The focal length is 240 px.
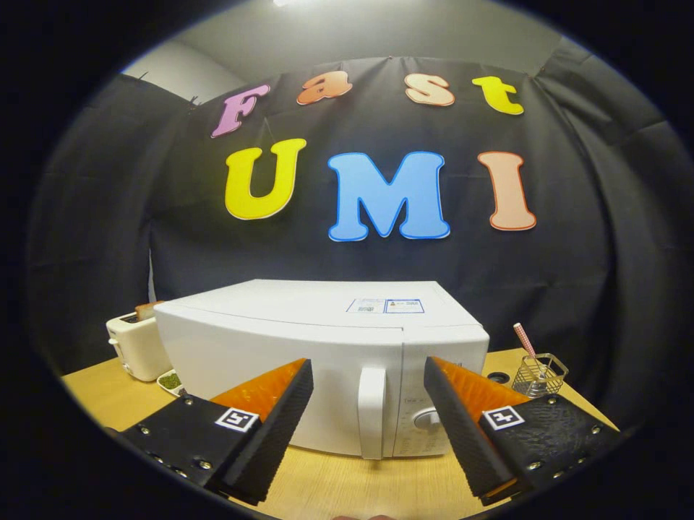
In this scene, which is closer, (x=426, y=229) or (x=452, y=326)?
(x=452, y=326)

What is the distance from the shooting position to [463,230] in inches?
23.57

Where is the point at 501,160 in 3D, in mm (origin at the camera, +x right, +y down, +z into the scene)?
(471, -369, 566)

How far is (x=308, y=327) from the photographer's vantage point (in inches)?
8.36

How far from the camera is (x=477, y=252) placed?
0.59 m

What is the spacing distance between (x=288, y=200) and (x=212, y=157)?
471 mm

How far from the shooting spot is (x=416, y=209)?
62.6 cm

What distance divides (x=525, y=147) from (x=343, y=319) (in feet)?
2.77

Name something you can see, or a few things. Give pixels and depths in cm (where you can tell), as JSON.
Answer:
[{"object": "white toaster", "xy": [136, 348]}, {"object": "wooden table", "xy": [351, 484]}, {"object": "striped straw", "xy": [525, 339], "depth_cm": 31.9}, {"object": "white microwave", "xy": [308, 347], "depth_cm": 19.0}, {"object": "wire basket", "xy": [539, 375]}, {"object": "small dish", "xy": [169, 381]}]

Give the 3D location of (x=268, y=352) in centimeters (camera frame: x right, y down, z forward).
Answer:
(-7.6, 9.9, 19.9)

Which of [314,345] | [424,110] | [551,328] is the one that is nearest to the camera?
[314,345]

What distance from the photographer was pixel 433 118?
61.8cm

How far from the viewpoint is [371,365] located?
17.9 cm

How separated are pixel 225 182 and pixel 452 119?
2.751 ft

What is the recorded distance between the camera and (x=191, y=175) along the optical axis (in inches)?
31.26

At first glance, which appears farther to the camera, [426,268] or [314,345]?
[426,268]

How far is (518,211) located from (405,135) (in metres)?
0.44

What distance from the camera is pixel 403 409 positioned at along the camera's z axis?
0.17 metres
